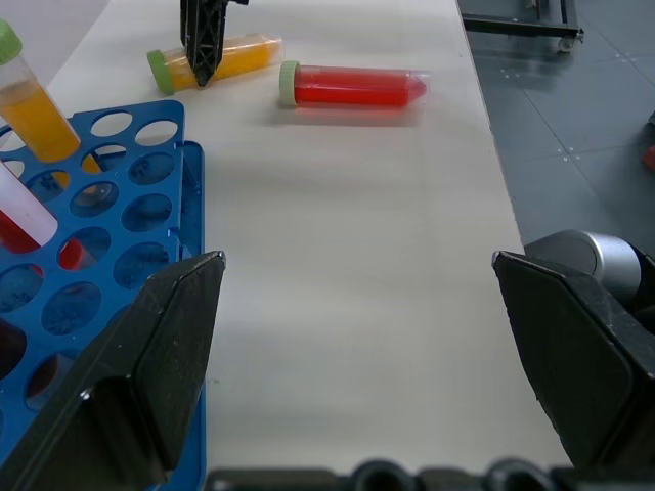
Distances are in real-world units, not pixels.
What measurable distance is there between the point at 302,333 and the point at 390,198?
0.366 feet

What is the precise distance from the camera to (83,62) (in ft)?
1.318

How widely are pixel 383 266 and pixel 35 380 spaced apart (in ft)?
0.594

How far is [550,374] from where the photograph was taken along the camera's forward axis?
0.078 m

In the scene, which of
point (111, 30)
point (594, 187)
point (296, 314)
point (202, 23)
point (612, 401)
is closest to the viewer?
point (612, 401)

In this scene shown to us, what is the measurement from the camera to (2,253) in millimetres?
205

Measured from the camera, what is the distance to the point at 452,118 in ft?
1.044

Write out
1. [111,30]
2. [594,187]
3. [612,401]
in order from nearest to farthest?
[612,401]
[111,30]
[594,187]

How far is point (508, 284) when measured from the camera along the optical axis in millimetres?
95

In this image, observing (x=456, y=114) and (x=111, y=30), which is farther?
(x=111, y=30)

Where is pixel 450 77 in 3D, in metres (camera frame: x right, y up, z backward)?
(0.106, 0.148, -0.349)

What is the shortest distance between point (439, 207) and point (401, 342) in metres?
0.100

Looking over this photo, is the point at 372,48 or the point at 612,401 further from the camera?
the point at 372,48

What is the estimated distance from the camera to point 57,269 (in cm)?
19.6

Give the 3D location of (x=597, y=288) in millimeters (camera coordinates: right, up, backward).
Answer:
(49, -8, -73)

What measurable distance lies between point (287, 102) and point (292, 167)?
0.228 feet

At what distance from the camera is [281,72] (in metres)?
0.319

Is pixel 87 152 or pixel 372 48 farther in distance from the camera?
pixel 372 48

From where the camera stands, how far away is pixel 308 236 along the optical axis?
26.1 cm

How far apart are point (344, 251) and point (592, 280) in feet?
0.599

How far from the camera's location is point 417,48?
1.235 feet

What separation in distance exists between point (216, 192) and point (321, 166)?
78 millimetres

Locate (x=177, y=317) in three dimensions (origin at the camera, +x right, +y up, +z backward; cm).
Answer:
(-2.7, -1.3, -7.2)
